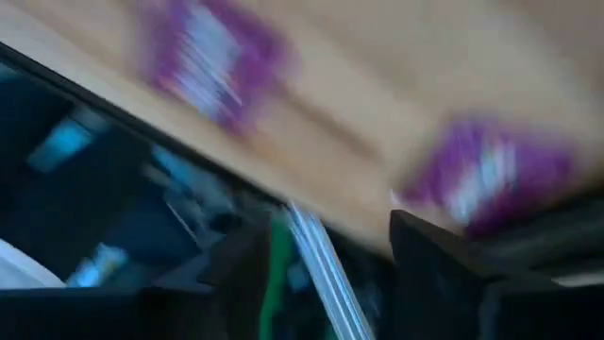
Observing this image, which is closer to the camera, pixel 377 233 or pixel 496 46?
pixel 496 46

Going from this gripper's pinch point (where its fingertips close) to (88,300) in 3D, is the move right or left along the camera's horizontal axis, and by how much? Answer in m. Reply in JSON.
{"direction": "left", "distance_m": 0.036}

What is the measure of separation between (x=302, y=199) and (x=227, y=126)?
8.4 centimetres

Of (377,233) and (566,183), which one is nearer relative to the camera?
(566,183)

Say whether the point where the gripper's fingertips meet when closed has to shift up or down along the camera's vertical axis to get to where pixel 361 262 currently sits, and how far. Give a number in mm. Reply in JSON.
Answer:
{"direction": "down", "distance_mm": 62}

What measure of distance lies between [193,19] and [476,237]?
23.4 cm

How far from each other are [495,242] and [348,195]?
10.6cm

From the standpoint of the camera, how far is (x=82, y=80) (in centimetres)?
21.7

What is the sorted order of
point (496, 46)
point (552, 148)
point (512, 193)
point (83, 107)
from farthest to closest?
point (83, 107) > point (512, 193) > point (552, 148) > point (496, 46)

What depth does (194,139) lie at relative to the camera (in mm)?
232

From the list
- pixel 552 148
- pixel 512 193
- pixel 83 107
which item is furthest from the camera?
pixel 83 107

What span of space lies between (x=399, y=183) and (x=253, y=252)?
0.498 feet

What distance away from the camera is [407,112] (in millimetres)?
170

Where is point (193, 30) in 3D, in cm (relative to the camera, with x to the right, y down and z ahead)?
(-6.3, -7.7, 16.7)

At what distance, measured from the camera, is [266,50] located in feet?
0.536

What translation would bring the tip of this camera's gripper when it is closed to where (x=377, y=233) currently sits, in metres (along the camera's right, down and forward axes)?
(0.047, 0.033, 0.149)

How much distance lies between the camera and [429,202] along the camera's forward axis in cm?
21.4

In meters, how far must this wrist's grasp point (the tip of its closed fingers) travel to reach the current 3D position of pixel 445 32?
0.099

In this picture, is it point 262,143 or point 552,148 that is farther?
point 262,143

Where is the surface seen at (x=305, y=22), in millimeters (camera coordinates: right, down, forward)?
(-2, -73, 149)

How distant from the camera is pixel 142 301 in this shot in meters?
0.036

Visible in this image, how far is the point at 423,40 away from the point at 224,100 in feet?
0.392

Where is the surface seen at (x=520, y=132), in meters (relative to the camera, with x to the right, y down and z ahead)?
(0.111, -0.021, 0.161)

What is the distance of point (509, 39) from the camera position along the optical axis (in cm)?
13.2

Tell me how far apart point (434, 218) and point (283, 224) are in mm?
125

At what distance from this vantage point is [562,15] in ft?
0.398

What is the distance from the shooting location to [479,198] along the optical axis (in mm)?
199
